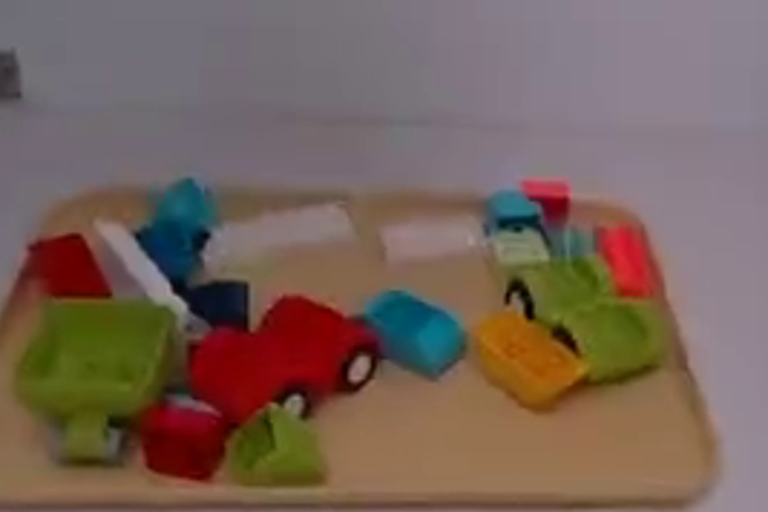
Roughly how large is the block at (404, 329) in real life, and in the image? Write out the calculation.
Physical size ≈ 5.8 cm
Endpoints: (366, 310), (458, 356)
Apparent size = sqrt((458 - 366)^2 + (356 - 310)^2) = 103 px
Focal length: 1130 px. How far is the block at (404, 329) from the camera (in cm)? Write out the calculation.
Depth = focal length * physical size / apparent size = 1130 * 5.8 / 103 = 63.6 cm
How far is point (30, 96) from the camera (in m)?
0.848
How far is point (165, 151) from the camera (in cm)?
80.1
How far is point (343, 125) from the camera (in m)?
0.855
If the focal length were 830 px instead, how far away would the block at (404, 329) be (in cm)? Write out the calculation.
Depth = focal length * physical size / apparent size = 830 * 5.8 / 103 = 46.7 cm
